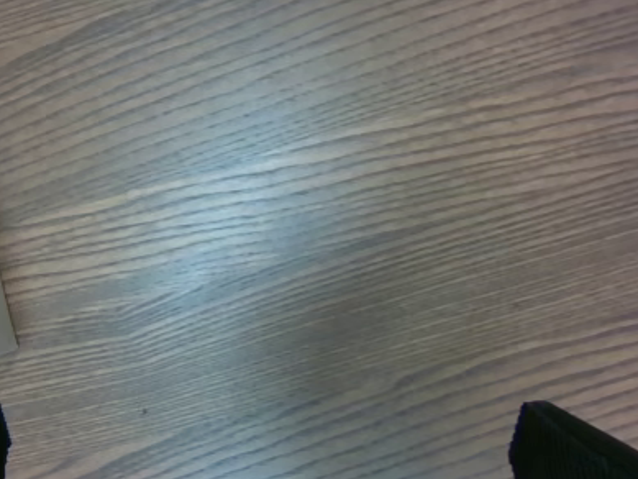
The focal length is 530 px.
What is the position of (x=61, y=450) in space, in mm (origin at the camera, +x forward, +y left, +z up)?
(340, 174, -143)

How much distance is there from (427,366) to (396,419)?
0.131 feet

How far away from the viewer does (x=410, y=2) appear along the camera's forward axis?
0.36 m

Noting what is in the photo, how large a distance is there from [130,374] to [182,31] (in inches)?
9.17

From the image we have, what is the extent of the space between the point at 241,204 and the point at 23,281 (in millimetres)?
157

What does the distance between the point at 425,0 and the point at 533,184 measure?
14.0 cm

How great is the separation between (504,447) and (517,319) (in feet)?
0.28

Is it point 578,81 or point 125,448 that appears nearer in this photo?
point 125,448

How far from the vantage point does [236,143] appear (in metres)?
0.35

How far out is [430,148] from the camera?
360 millimetres

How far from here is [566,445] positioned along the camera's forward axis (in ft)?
0.28

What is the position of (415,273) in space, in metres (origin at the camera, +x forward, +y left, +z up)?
(0.359, -0.062, -0.022)

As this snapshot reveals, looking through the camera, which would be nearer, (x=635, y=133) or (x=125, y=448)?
(x=125, y=448)

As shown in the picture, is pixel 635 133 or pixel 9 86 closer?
pixel 9 86

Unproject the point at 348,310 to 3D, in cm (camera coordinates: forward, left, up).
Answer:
(35.5, -1.8, -4.7)

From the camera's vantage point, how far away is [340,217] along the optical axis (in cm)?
35.5

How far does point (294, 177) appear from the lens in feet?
1.16

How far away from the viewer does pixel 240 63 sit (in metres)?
0.35

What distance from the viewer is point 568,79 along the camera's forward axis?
0.37 meters

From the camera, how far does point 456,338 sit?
0.36 metres

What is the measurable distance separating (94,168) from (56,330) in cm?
11.3
